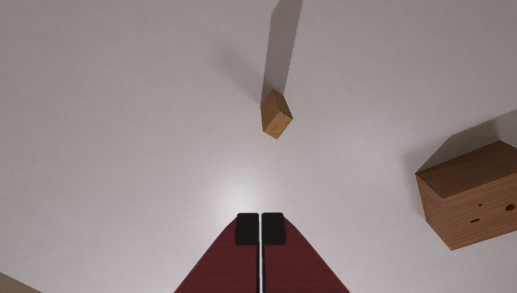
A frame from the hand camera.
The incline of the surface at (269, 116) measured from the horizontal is 90 degrees.
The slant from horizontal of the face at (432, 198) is 90 degrees.
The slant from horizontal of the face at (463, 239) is 0 degrees.
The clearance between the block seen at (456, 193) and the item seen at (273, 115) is 7.8 inches.
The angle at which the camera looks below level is 61 degrees.
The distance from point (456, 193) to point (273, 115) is 8.8 inches.
